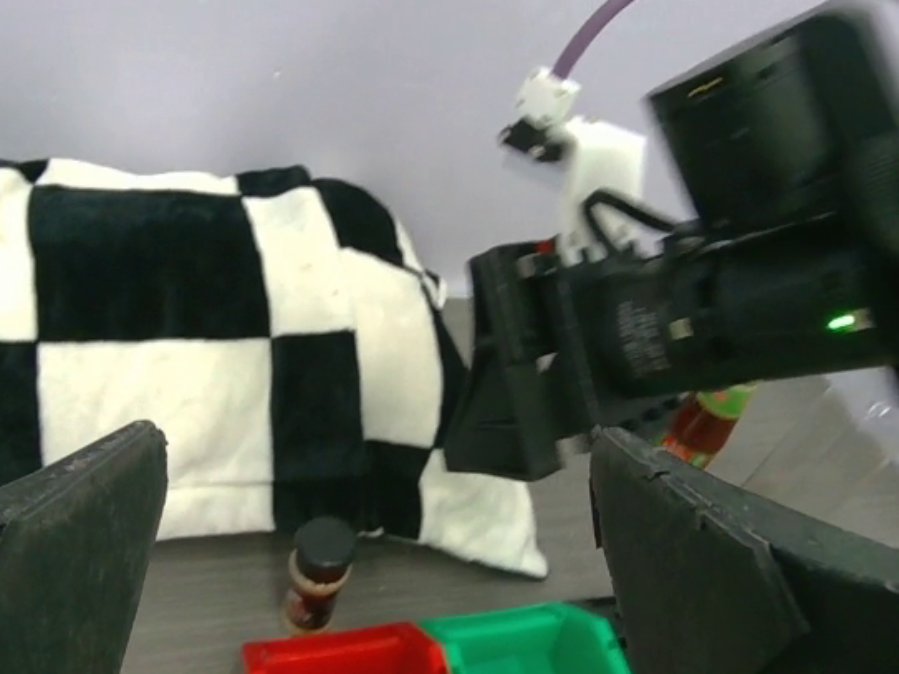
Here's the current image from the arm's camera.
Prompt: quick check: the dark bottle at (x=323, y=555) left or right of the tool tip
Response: left

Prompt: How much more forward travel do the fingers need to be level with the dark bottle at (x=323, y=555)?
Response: 0.112 m

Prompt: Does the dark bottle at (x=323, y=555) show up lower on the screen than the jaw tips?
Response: yes

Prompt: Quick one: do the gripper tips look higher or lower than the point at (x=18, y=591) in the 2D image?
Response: higher

